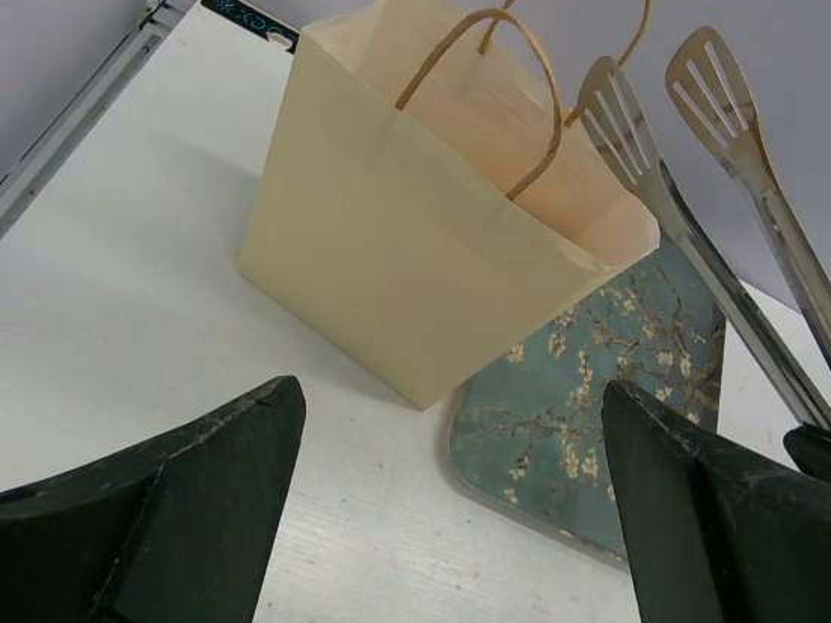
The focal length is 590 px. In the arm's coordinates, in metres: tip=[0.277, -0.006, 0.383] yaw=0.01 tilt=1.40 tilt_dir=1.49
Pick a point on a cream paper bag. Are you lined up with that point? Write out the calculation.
Cream paper bag: at (386, 233)
Spot straight below the gripper: (237, 554)
Error right in the picture ~ 0.033 m
Error up in the picture ~ 0.173 m
Picture right, in the arm's axes = (cos(yaw), sin(yaw)) = (cos(0.01), sin(0.01)) = (1.000, 0.010)
Picture up, in the arm's axes = (-sin(yaw), cos(yaw)) = (-0.010, 1.000)
Move = error right * picture right + error up * picture up = 0.033 * (1.000, 0.010) + 0.173 * (-0.010, 1.000) = (0.031, 0.173) m
Goal = tip + move = (0.277, -0.006) + (0.031, 0.173) = (0.308, 0.167) m
Length of the move = sqrt(0.031**2 + 0.173**2) = 0.176 m
Lined up (within 0.02 m)? 0.176 >= 0.02, so no
